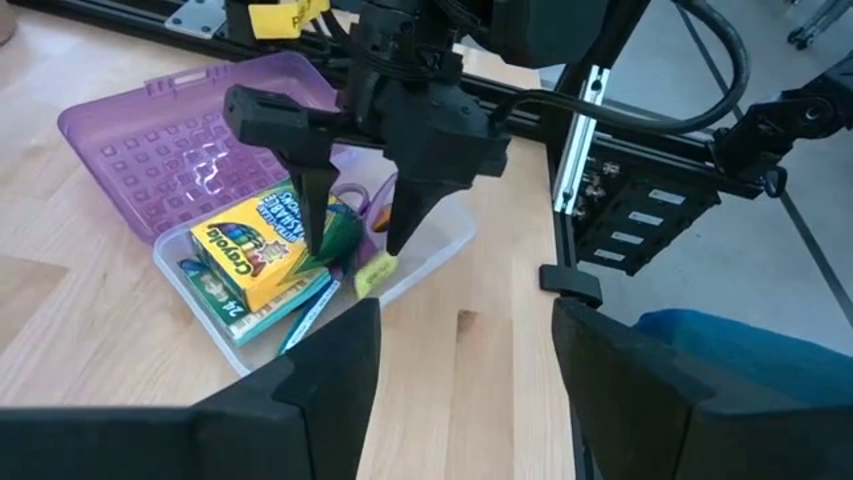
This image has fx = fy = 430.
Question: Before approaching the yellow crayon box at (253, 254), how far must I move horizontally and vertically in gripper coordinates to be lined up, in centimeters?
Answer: left by 12.9 centimeters / down by 4.9 centimeters

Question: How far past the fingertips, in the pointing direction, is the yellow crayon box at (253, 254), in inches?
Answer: 6.8 inches

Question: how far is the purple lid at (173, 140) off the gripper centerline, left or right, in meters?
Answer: left by 0.229 meters

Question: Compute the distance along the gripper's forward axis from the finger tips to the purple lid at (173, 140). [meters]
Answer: 0.274 meters

